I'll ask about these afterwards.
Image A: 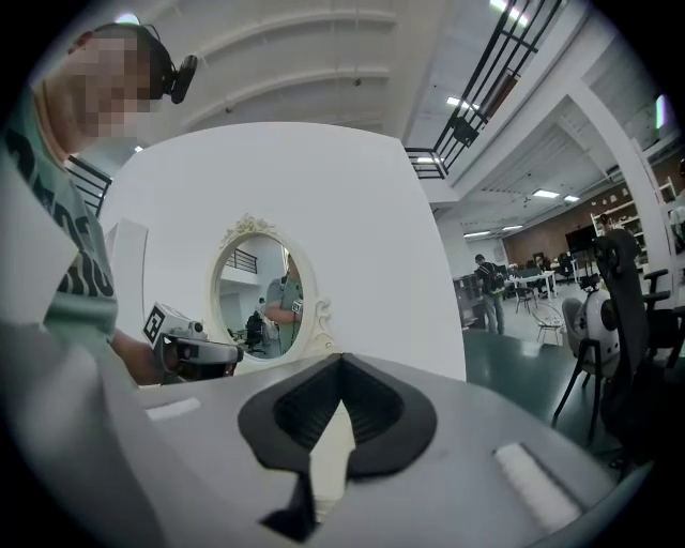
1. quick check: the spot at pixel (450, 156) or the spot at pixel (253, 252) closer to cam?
spot at pixel (253, 252)
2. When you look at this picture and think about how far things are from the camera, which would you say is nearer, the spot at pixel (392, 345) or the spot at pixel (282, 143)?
spot at pixel (392, 345)
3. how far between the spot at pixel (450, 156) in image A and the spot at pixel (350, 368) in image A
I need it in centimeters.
383.1
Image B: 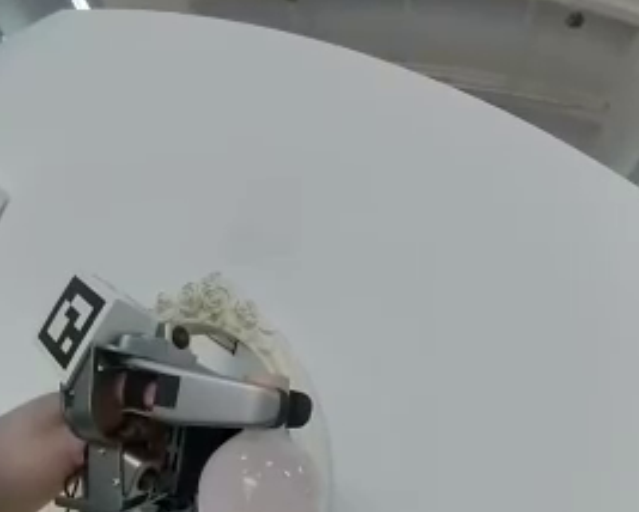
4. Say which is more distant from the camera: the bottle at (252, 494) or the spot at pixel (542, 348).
spot at pixel (542, 348)
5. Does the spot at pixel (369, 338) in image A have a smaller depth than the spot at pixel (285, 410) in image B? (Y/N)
N
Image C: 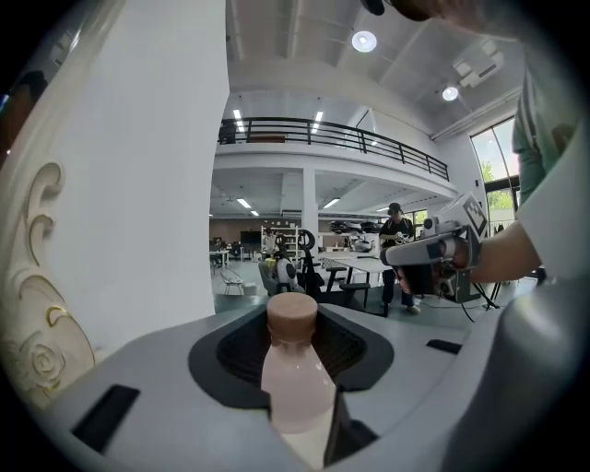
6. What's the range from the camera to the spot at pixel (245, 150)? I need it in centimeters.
222.2
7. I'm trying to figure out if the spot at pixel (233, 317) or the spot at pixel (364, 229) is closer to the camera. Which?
spot at pixel (233, 317)
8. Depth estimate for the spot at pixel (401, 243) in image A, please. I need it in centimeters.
69.3
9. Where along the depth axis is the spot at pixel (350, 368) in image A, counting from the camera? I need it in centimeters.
9.4
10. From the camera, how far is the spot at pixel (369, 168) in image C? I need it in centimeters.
260.6
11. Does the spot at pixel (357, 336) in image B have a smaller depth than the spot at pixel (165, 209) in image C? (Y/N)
N
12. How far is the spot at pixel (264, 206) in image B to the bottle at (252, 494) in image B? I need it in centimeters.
62.9
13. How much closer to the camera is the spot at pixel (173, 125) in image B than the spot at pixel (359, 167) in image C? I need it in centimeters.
161.5
